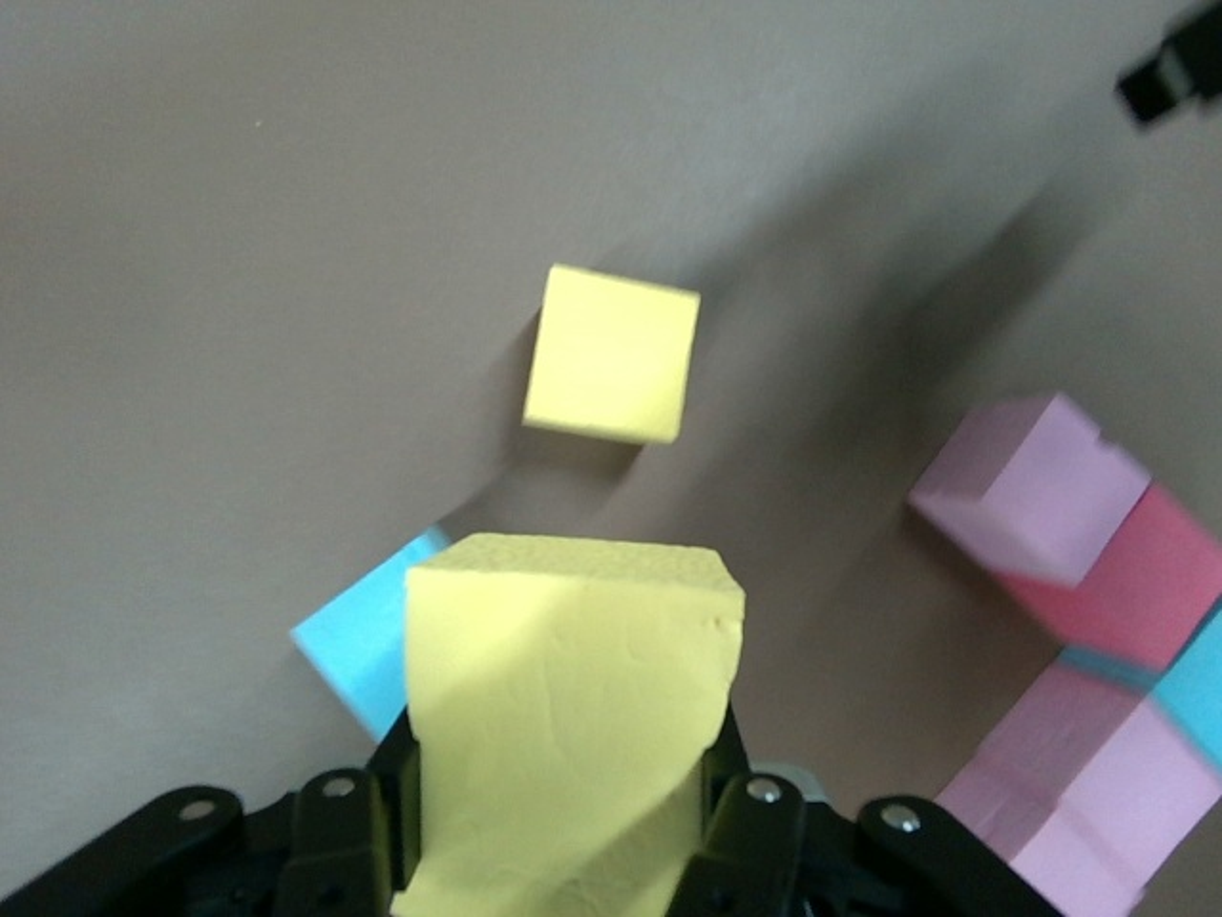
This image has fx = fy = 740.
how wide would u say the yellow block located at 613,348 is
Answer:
5.9 centimetres
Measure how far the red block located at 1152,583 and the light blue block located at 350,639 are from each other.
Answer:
34.5 centimetres
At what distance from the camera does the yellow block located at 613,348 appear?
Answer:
28.8 centimetres
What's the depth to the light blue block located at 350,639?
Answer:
27.7 centimetres
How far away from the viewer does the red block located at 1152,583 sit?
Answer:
33.0 centimetres
